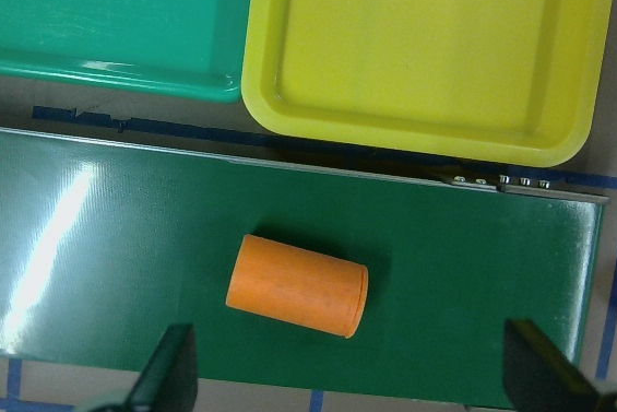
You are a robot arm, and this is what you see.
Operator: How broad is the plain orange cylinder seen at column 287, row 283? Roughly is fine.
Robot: ~5 cm.
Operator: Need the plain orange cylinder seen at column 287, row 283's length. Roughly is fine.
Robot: ~8 cm.
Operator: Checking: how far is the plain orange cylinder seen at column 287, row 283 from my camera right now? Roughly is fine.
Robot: ~31 cm.
